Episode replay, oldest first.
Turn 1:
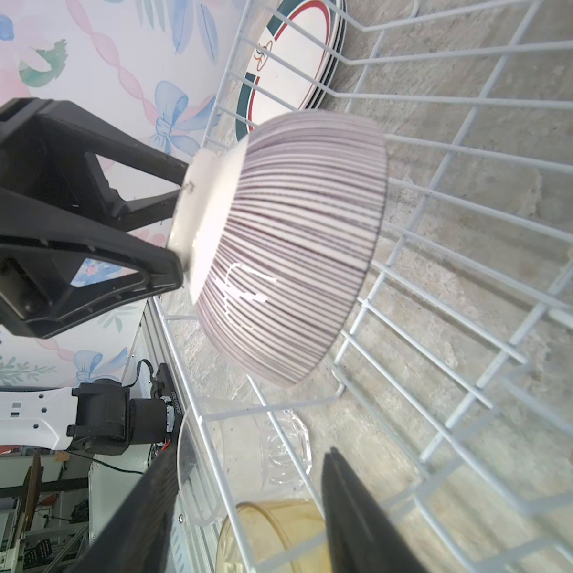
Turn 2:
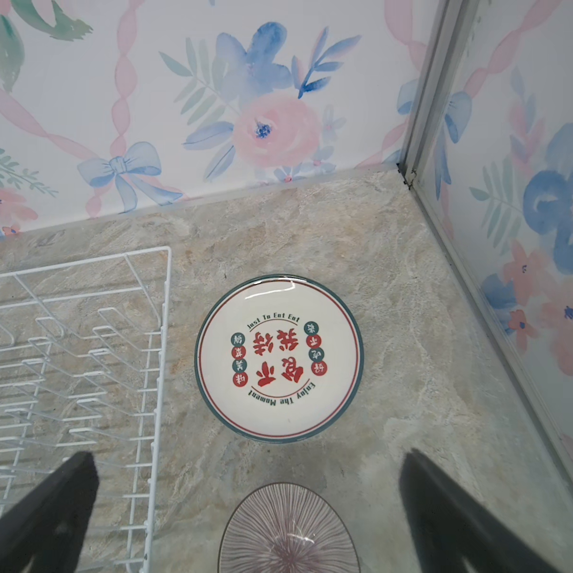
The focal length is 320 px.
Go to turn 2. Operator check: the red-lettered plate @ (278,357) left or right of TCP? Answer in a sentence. I'd say right.
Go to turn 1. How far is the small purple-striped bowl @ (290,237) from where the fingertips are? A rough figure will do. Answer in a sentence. Distance is 7 centimetres.
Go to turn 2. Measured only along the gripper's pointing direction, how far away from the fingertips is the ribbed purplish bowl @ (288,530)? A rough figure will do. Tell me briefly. 11 centimetres forward.
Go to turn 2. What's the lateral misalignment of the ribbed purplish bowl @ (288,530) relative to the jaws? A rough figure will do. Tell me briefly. Estimate: 4 centimetres right.
